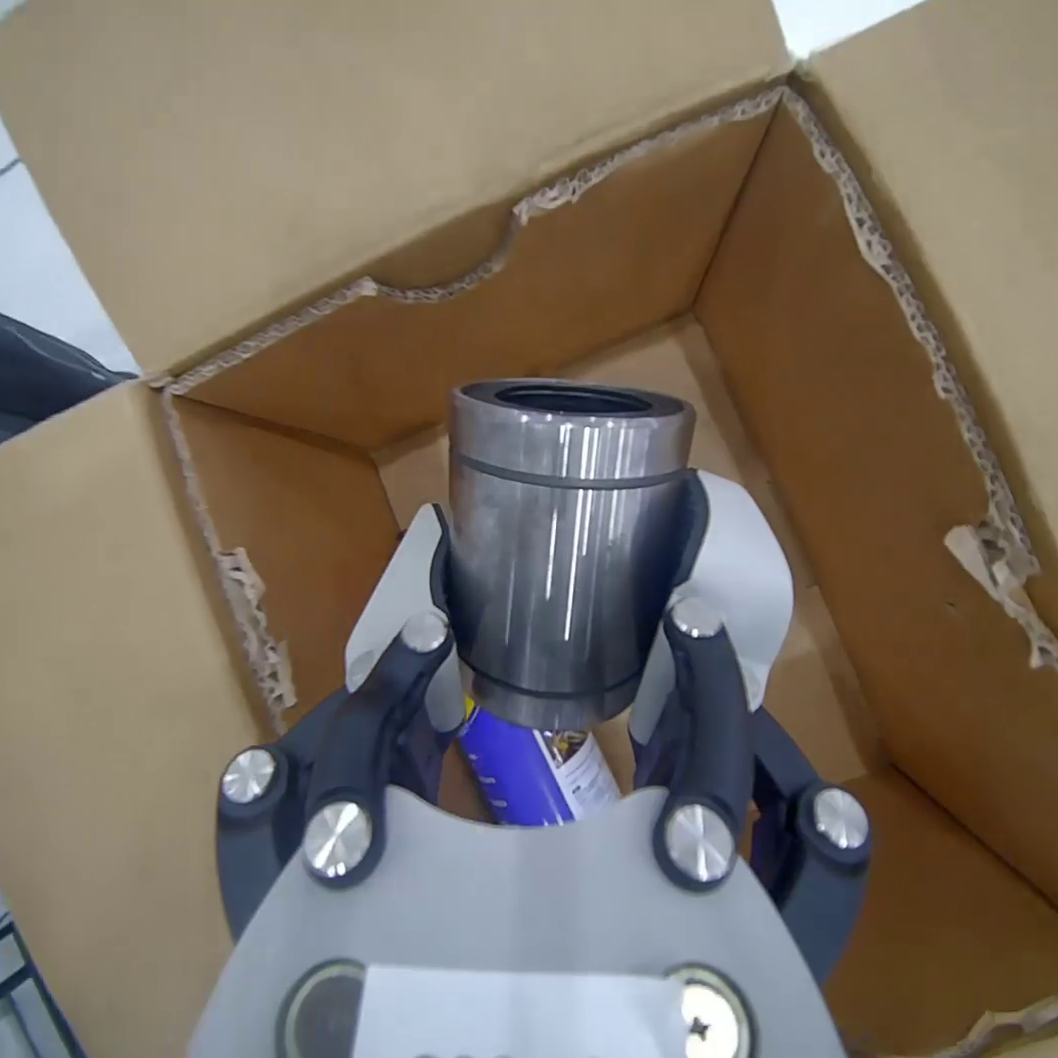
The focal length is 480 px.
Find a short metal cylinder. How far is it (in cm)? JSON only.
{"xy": [568, 542], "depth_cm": 8.4}
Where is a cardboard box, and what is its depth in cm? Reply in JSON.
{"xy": [817, 400], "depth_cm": 19.7}
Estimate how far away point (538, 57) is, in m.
0.132
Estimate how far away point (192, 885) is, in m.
0.146
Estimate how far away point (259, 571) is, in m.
0.162
